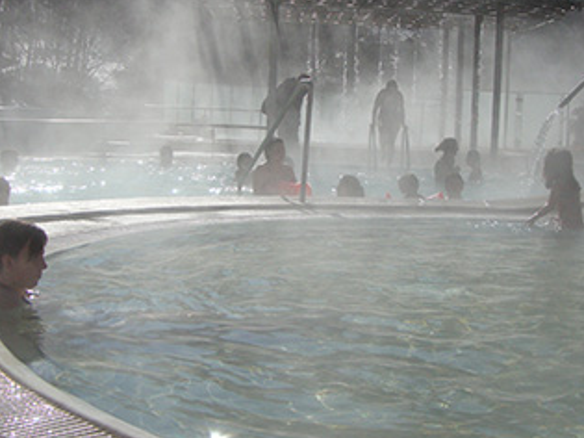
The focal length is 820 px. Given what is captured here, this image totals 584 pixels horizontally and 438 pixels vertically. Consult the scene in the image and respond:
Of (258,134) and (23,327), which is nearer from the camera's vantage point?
(23,327)

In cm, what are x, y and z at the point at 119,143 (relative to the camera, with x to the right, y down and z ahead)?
(-313, -137, 1483)

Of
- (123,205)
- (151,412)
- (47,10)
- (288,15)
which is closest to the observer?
(151,412)

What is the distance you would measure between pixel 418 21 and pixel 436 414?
12.4m

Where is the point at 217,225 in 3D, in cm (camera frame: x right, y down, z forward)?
(-49, 4, 543)

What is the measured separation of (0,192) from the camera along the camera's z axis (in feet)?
22.9

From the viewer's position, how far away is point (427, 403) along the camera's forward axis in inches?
107

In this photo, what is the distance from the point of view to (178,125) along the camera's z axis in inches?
653

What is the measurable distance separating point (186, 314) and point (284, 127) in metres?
7.66

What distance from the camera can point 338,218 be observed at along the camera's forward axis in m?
5.87

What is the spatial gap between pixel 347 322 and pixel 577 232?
293cm

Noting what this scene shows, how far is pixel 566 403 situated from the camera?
2769 mm

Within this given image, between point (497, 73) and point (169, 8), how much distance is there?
29.0 m

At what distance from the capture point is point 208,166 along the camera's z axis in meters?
13.1

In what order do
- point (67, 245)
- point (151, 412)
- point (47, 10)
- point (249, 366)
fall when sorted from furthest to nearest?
point (47, 10) → point (67, 245) → point (249, 366) → point (151, 412)

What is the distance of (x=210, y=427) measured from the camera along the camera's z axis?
8.09ft

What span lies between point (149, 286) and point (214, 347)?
0.98 meters

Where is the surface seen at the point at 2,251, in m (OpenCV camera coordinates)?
(-1.14, 0.13, 3.23)

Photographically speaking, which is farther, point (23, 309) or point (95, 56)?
point (95, 56)

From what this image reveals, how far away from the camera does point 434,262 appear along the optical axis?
500cm

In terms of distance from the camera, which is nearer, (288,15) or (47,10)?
(288,15)

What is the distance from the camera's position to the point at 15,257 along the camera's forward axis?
10.6 ft

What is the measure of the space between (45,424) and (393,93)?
10620mm
